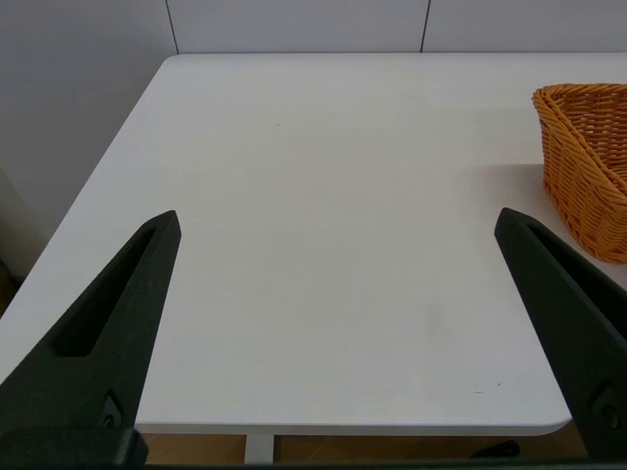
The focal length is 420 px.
the spot at 2,218 depth from viewpoint	101 cm
less depth (the spot at 64,436 vs the spot at 429,185)	The spot at 64,436
nearest pick (the basket near 626,163, the spot at 453,39)	The basket near 626,163
additional distance the spot at 543,188 beyond the spot at 443,285	9 cm
the spot at 194,343 observed depth	31 cm
